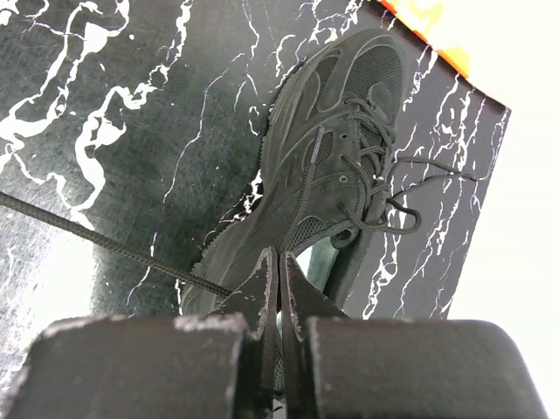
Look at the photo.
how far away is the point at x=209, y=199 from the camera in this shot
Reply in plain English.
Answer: 26.4 cm, roughly.
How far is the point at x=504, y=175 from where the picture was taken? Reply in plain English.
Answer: Its depth is about 43.1 cm.
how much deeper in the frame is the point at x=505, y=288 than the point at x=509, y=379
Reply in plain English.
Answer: About 36.8 cm further away.
